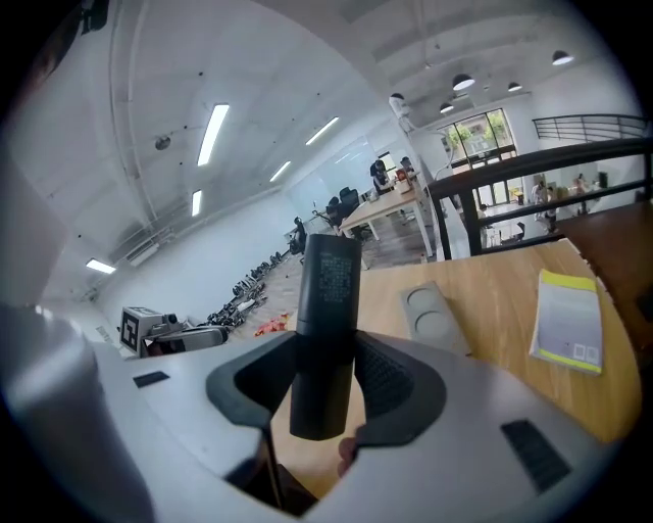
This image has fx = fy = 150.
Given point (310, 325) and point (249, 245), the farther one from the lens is point (249, 245).
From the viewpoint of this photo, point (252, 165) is 438 cm away.
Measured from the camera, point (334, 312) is 10 cm away.
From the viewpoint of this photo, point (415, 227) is 252 cm away.
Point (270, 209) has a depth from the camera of 587 cm.
